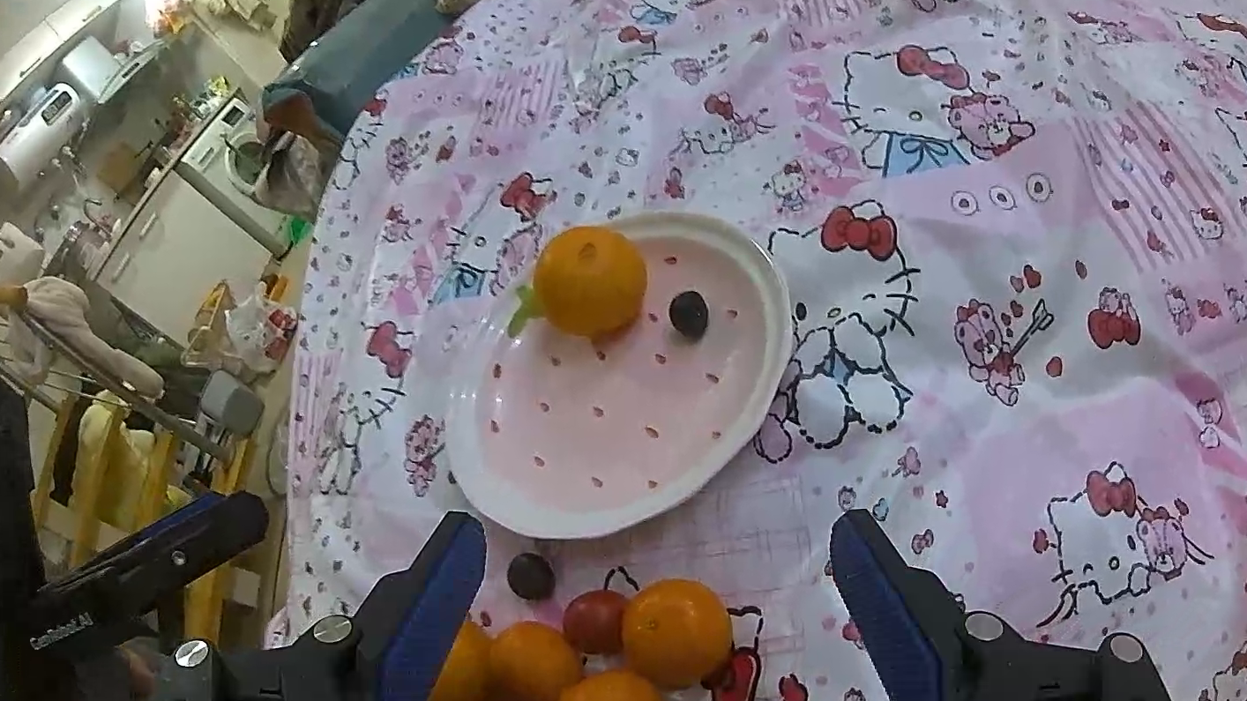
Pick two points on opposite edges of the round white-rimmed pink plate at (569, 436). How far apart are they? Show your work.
Physical size ≈ 19.2 cm
Opposite edges: (459, 483), (781, 277)
Size in the image = √((781 - 459)² + (483 - 277)²) = 382 px
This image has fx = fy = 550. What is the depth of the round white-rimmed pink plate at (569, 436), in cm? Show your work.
Distance from the camera = focal length × physical size / size in the image = 550 × 19.2 / 382 = 27.6 cm
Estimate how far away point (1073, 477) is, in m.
0.161
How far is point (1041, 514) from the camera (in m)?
0.161
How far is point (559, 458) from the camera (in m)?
0.281
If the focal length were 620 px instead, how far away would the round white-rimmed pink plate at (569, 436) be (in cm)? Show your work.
Distance from the camera = focal length × physical size / size in the image = 620 × 19.2 / 382 = 31.2 cm
